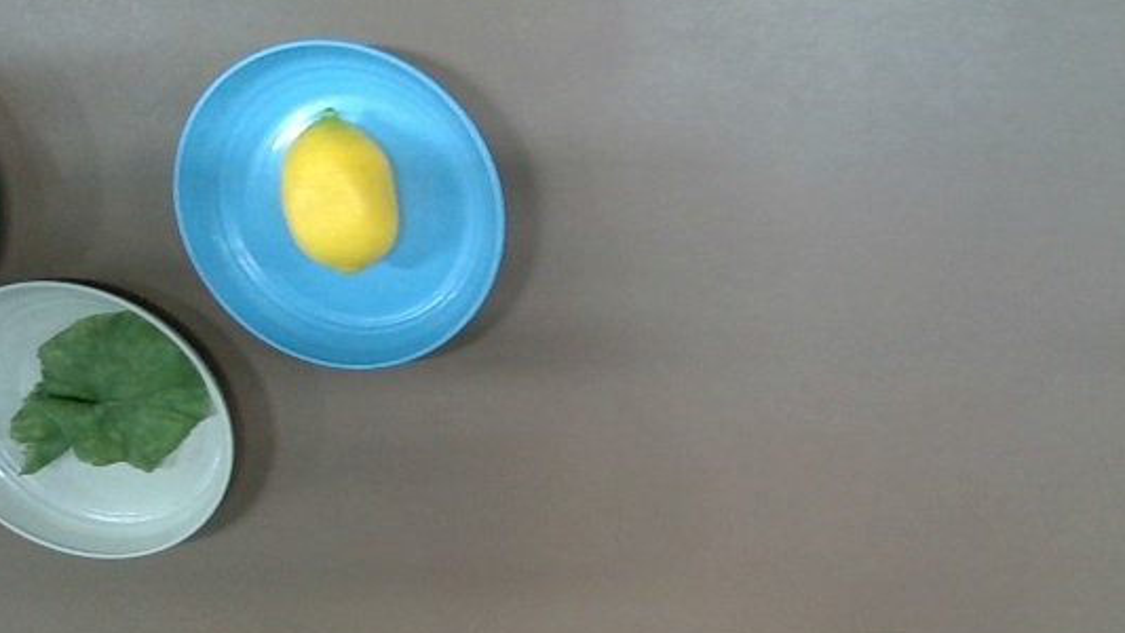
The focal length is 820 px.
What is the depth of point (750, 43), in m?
0.483
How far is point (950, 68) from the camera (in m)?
0.486
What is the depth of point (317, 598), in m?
0.609
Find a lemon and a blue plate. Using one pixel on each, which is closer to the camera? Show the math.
Lemon: pixel (338, 193), depth ≈ 45.1 cm
Blue plate: pixel (380, 315), depth ≈ 52.6 cm
Compare the depths: 45.1 < 52.6
Closer: lemon
